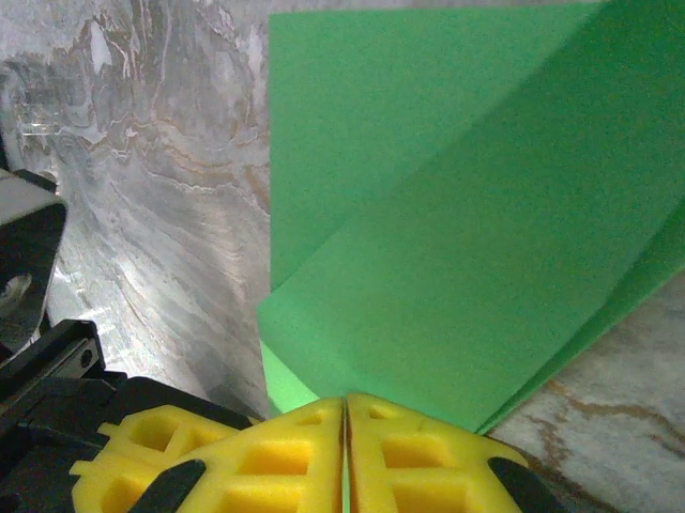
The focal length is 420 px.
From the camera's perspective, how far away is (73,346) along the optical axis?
137 millimetres

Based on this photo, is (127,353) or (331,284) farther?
(127,353)

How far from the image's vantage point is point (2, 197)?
0.07 metres

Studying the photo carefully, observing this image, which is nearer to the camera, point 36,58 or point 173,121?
point 173,121

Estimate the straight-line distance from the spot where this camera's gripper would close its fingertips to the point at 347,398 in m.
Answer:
0.008

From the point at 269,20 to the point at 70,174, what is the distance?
0.651 ft

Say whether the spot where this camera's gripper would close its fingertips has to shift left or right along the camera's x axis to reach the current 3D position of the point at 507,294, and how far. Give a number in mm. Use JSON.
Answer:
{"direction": "right", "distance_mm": 23}

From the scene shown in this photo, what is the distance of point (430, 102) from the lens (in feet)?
0.21

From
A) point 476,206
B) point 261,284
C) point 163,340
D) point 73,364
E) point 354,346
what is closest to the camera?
point 476,206

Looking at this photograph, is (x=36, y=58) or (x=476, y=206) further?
(x=36, y=58)

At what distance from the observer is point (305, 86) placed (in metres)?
0.08

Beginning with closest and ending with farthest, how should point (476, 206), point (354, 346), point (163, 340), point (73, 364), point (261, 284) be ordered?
1. point (476, 206)
2. point (354, 346)
3. point (261, 284)
4. point (73, 364)
5. point (163, 340)

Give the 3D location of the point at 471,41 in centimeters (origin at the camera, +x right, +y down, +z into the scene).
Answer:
(1.8, -3.0, 5.7)

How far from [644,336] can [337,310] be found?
5.4cm

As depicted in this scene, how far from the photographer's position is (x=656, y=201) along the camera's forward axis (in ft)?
0.15

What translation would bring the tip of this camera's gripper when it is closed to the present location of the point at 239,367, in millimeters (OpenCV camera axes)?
(-34, 0, 39)

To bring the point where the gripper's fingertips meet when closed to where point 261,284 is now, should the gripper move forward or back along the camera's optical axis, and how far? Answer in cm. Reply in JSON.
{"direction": "forward", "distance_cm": 1.9}

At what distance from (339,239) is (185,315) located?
95mm

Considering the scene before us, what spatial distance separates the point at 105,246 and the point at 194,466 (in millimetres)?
181

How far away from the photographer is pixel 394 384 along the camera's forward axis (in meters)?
0.08

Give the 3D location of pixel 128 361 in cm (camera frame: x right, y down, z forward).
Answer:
(-11.7, 5.7, 22.6)

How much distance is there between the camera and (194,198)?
130 mm

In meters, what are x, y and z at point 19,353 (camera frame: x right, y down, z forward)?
(-0.098, 0.029, 0.125)

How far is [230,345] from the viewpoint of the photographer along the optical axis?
134 mm

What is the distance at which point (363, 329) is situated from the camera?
8.4 cm

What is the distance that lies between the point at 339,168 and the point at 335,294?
0.03 metres

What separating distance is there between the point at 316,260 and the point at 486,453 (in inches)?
1.92
